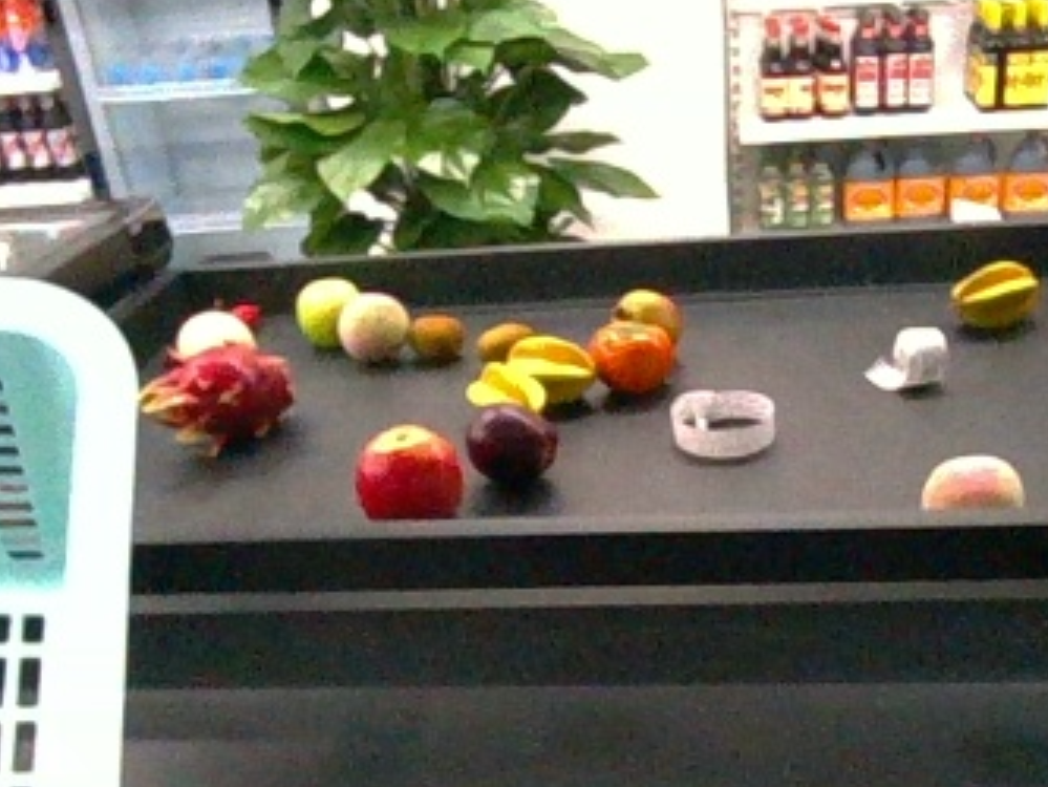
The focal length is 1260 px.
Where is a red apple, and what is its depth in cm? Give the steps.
Position in the image: (407, 473)
Opposite edges: (357, 472), (461, 472)
Size in the image = 461 - 357 = 104 px
Real size: about 9.0 cm
Distance = focal length * real size / size in the image = 1260 * 9.0 / 104 = 109.0 cm
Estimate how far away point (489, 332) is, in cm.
140.2
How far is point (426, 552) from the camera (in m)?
0.966
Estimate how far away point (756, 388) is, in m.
1.305
